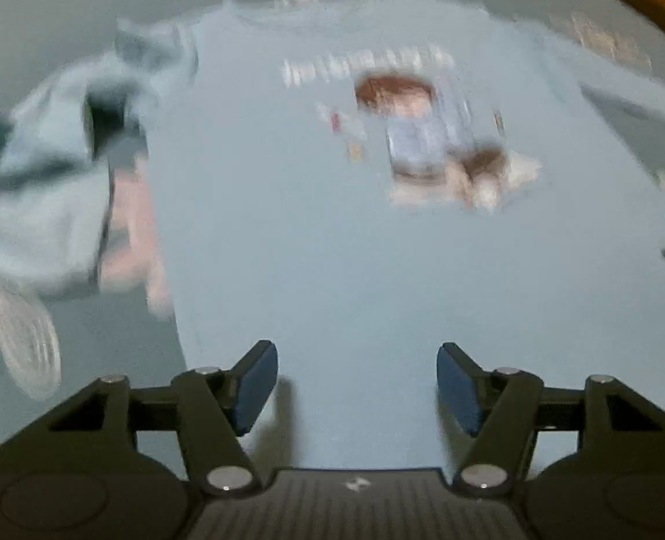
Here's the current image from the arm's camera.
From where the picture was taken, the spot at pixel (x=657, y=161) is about 31.1 cm away.
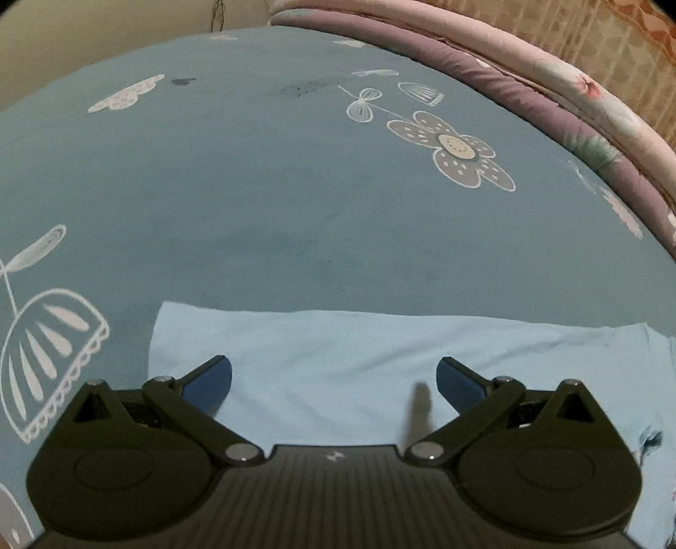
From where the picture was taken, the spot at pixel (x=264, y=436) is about 13.4 cm away.
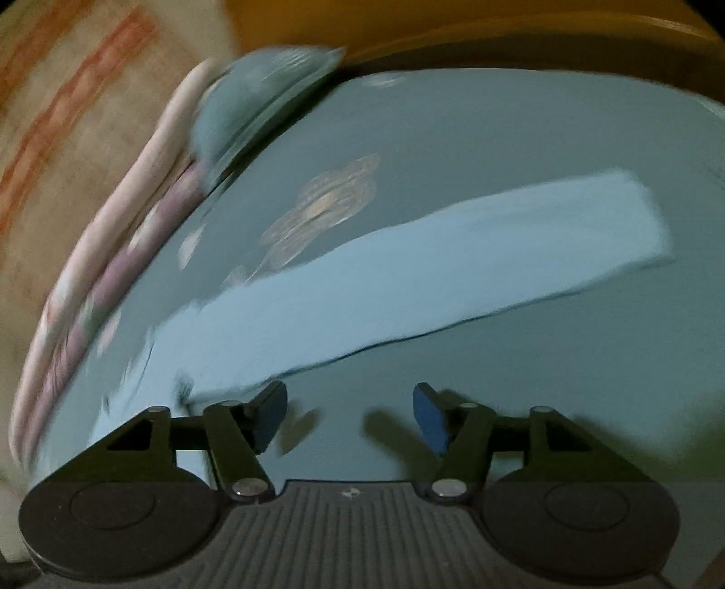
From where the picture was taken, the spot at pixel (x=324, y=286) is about 28.1 cm away.
